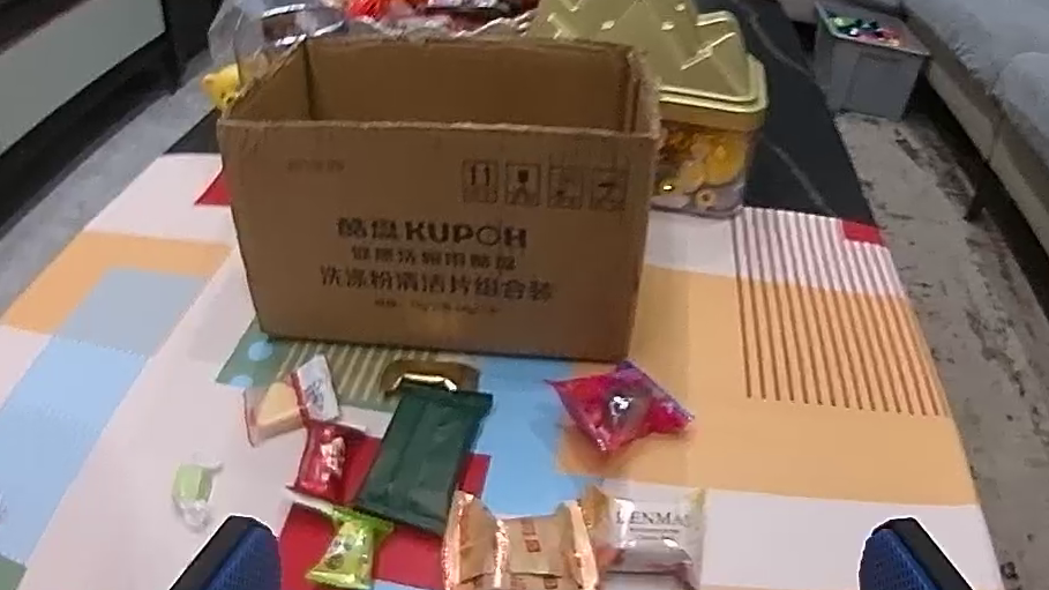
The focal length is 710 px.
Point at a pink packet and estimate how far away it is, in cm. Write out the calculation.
Position in the image: (620, 404)
Opposite edges: (610, 371), (635, 441)
Span in pixels = sqrt((635 - 610)^2 + (441 - 371)^2) = 74 px
True span ≈ 3.9 cm
Distance from the camera = focal length * true span / span in pixels = 710 * 3.9 / 74 = 37.4 cm
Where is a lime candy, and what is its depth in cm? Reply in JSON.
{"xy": [347, 549], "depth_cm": 30.9}
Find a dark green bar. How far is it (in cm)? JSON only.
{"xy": [427, 449], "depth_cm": 36.3}
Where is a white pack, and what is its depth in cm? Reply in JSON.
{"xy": [659, 534], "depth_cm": 31.2}
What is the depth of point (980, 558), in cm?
32.9
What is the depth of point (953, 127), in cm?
170.7
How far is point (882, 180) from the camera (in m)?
1.454
